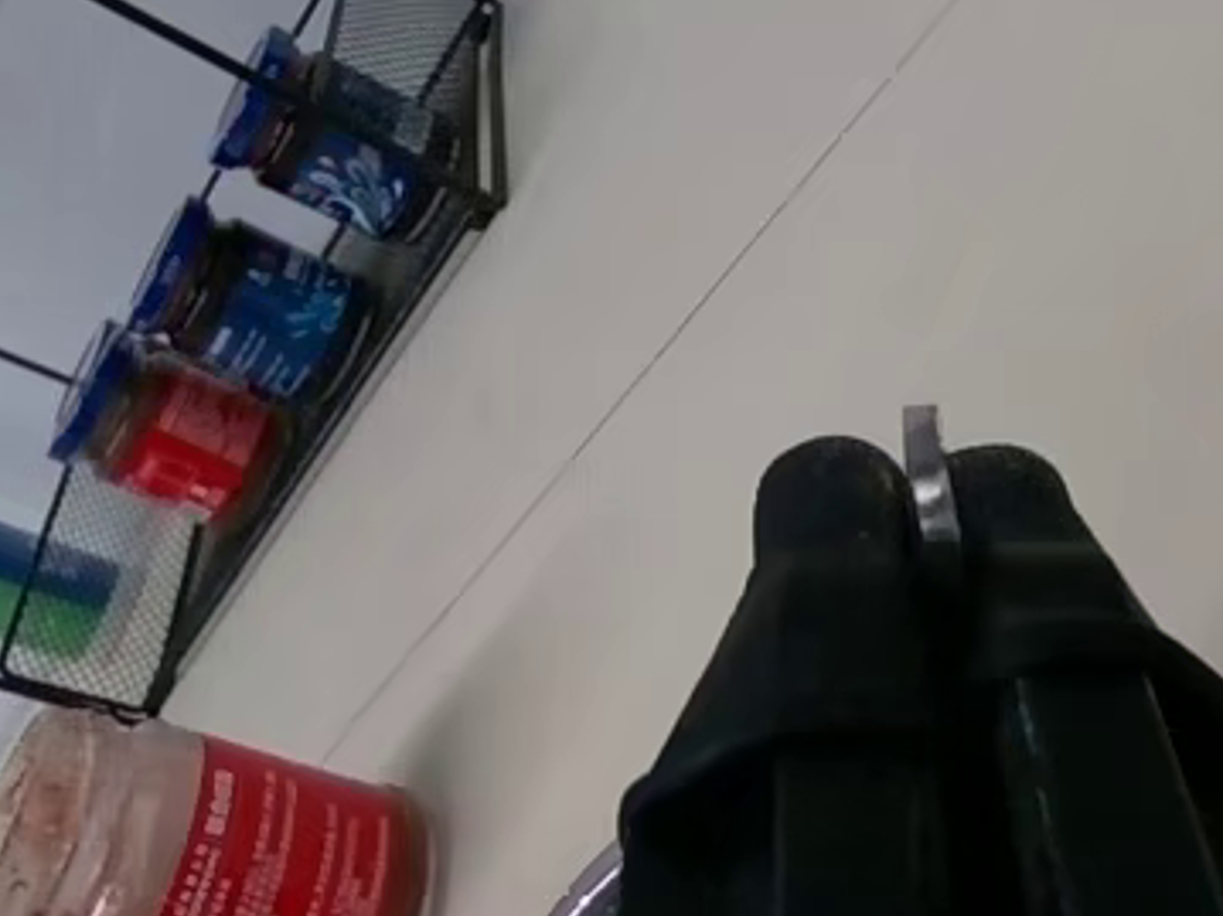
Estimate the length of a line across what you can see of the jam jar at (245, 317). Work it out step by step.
Actual span ~ 5.6 cm
Edges: (218, 374), (282, 242)
Apparent span = sqrt((282 - 218)**2 + (374 - 242)**2) = 147 px
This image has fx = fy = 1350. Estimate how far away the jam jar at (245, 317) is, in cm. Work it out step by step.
Distance = focal length * actual span / apparent span = 1350 * 5.6 / 147 = 51.4 cm
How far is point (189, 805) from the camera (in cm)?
25.3
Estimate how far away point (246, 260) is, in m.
0.50
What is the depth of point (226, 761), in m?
0.26
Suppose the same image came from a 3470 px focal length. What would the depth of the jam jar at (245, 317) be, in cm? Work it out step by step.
Distance = focal length * actual span / apparent span = 3470 * 5.6 / 147 = 132.2 cm
